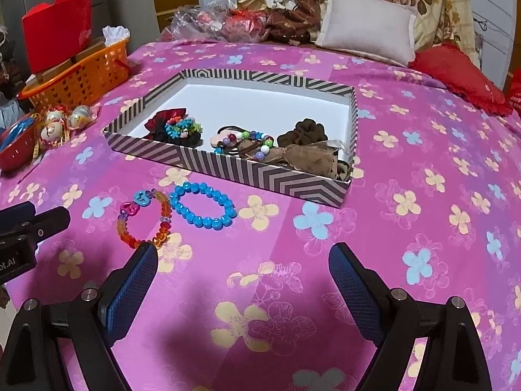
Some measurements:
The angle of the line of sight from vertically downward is 40°.
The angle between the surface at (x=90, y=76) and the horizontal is 82°.
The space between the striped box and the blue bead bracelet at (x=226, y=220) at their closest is 1.4cm.
